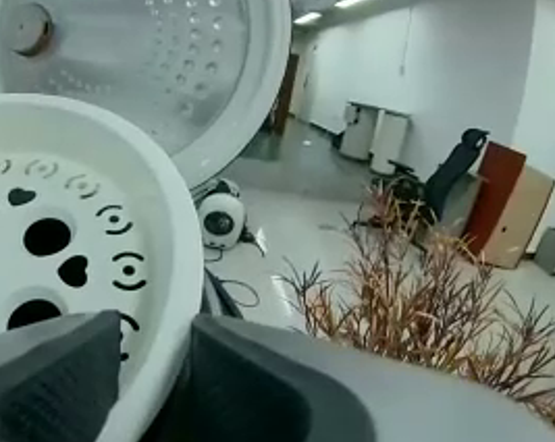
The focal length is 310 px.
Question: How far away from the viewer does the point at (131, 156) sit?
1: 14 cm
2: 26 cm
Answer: 1

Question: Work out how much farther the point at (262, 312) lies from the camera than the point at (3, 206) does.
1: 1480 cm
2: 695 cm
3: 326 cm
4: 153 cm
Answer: 4

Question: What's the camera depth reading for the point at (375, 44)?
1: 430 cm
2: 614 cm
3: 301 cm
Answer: 1

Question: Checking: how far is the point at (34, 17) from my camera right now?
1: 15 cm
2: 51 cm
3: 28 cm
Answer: 1

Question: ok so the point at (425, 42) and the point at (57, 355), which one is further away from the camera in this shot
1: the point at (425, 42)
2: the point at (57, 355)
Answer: 1

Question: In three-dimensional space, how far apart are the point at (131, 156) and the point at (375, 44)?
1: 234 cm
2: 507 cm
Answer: 2

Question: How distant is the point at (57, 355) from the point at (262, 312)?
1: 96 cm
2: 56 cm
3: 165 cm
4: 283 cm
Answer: 3

